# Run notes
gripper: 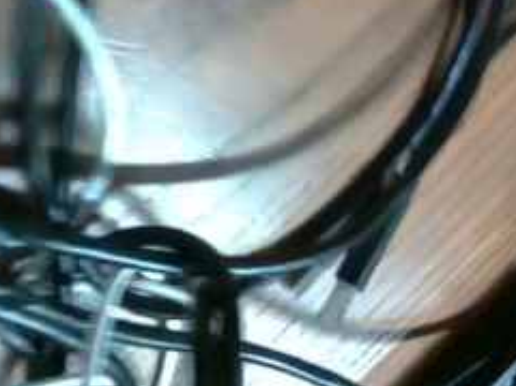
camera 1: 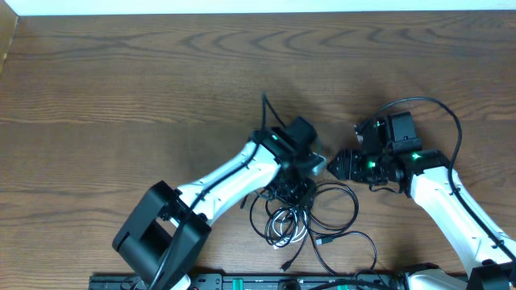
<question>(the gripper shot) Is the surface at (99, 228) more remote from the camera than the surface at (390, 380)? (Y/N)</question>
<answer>N</answer>
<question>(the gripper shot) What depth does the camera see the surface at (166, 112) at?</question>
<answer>15.0 cm</answer>
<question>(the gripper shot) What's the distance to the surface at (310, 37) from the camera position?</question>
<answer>16.4 cm</answer>
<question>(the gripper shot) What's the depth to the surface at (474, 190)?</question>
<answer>22.5 cm</answer>
